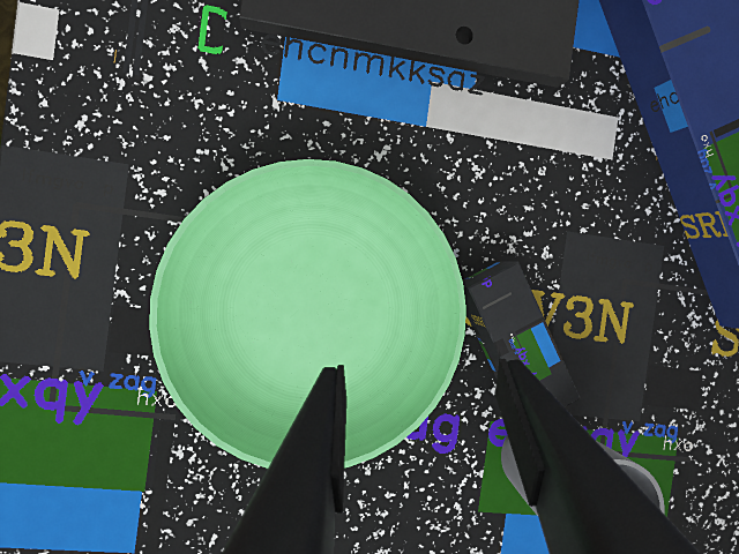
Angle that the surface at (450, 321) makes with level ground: 62 deg
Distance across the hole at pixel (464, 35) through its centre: 0.9 cm
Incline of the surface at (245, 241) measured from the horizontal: 30 deg
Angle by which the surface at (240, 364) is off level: 23 deg
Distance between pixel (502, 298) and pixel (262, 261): 12.0 cm
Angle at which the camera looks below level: 81 deg
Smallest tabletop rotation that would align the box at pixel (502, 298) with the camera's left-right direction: 64 deg
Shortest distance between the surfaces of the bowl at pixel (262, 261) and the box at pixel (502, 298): 0.7 cm
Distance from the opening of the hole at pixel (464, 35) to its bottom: 0.6 cm
